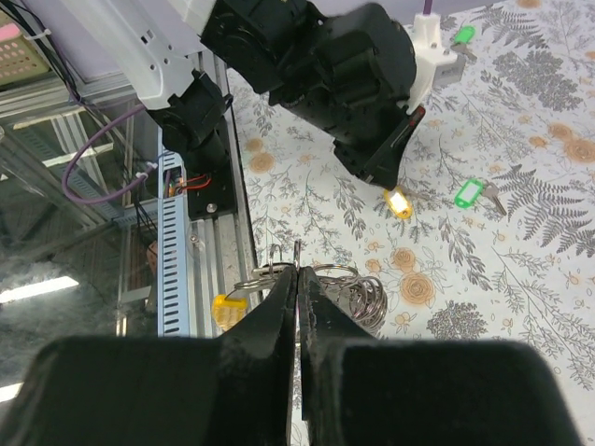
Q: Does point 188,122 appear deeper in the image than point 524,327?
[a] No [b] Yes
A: [b]
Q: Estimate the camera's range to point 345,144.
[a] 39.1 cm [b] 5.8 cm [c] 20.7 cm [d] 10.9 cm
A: [a]
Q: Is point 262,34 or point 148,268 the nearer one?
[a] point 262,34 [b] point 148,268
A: [a]
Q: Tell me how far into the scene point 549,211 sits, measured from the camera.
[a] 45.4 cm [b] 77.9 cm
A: [a]
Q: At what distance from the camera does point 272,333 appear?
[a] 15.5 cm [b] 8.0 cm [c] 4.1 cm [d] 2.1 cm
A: [b]
